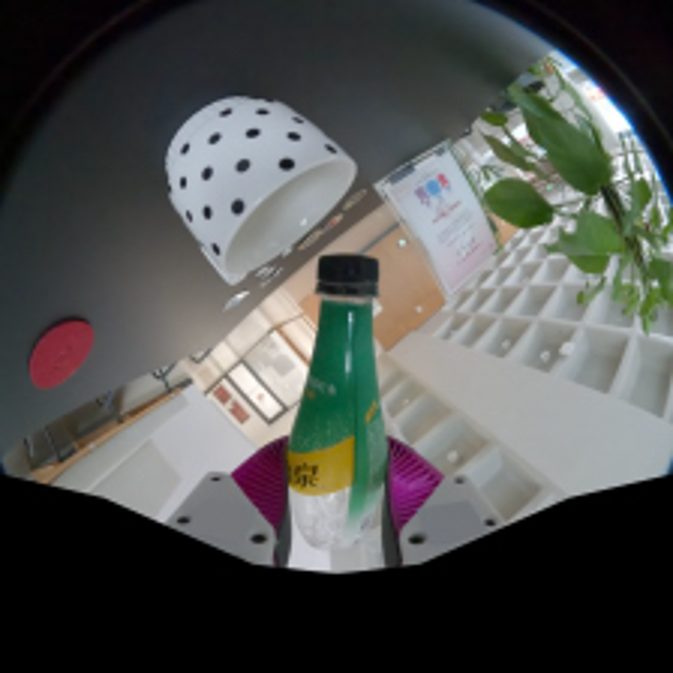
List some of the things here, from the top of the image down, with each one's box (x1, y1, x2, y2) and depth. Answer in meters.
1. white polka dot cup: [165, 96, 358, 285], 0.087 m
2. framed sign: [376, 141, 496, 297], 0.495 m
3. white cubby shelf: [379, 315, 562, 523], 3.533 m
4. framed sign: [225, 364, 285, 424], 6.662 m

